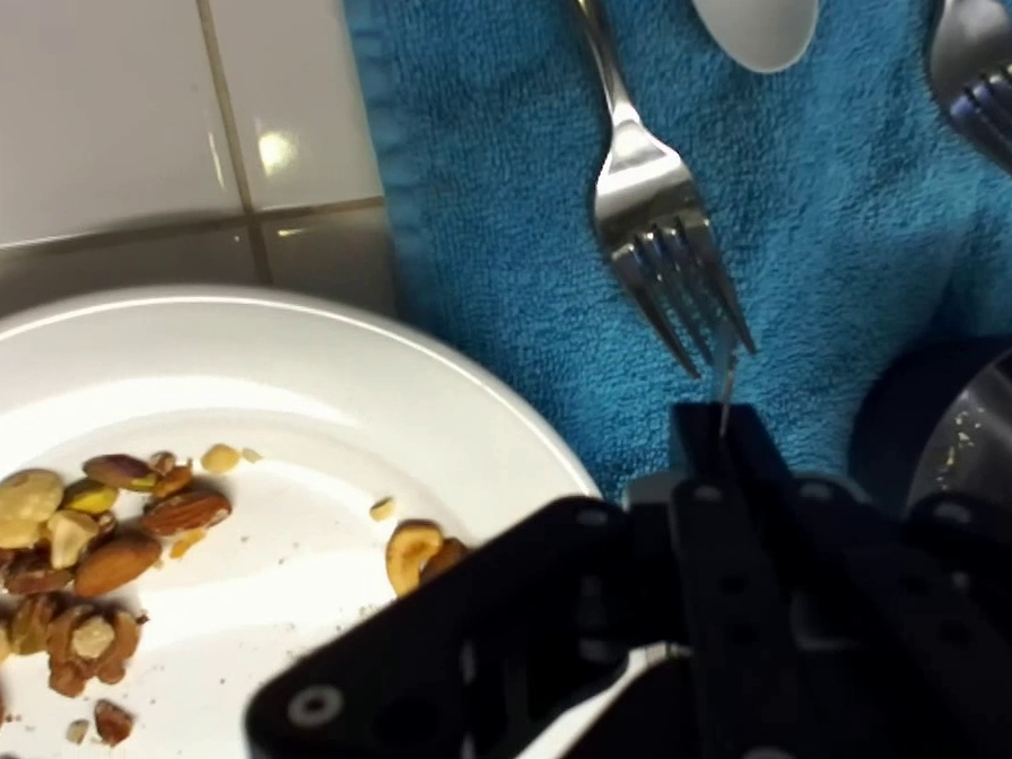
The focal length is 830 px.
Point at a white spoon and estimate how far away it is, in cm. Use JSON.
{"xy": [761, 3], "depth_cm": 21.0}
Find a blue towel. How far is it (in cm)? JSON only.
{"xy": [506, 172], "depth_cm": 20.8}
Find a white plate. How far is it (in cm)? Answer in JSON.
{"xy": [212, 337], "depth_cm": 18.9}
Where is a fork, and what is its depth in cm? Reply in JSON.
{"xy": [653, 199], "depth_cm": 21.9}
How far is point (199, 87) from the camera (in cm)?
19.8
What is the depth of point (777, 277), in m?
0.229
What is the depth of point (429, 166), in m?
0.206
